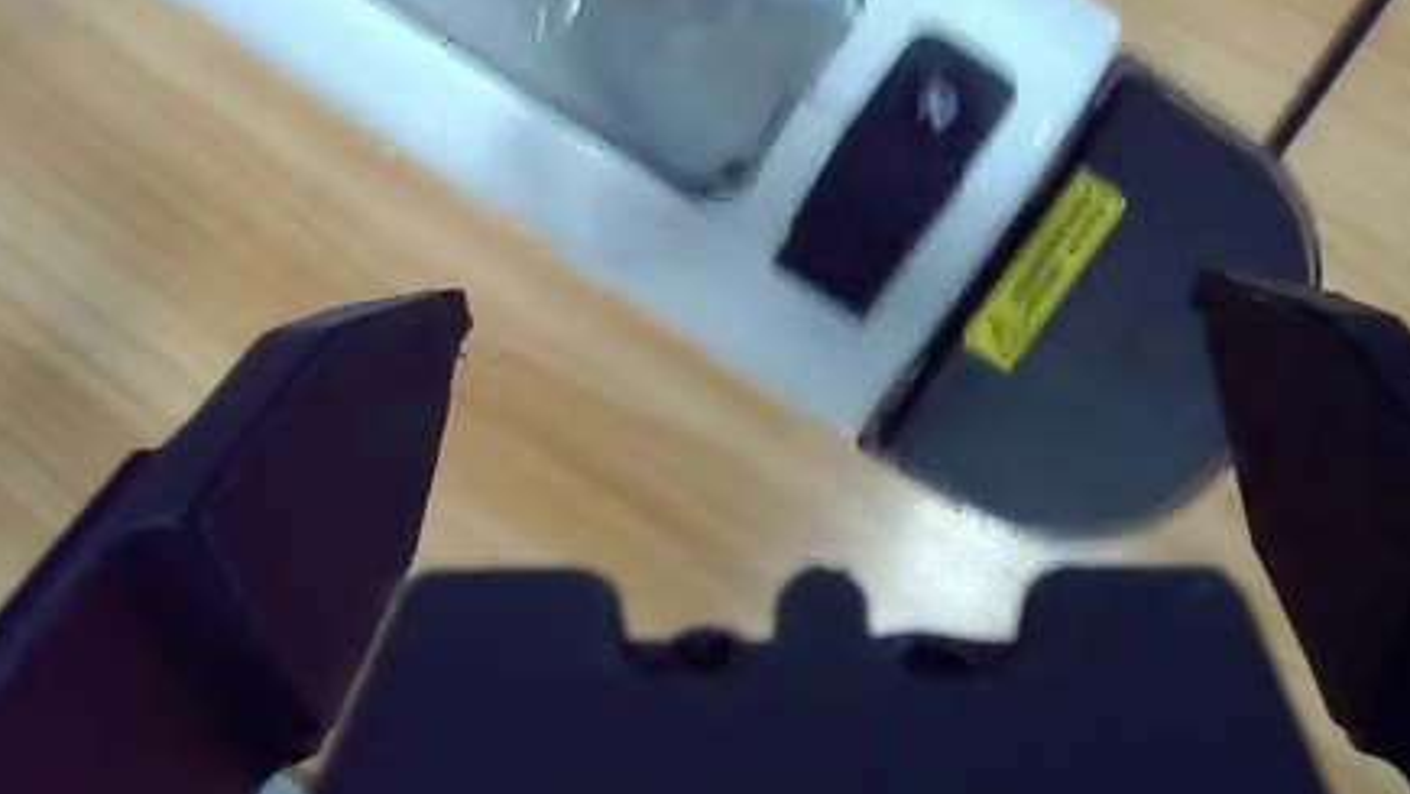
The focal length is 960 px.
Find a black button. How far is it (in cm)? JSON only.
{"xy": [886, 186], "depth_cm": 15.7}
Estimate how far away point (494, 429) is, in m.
0.39
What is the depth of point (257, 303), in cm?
39.2
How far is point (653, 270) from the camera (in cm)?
17.9
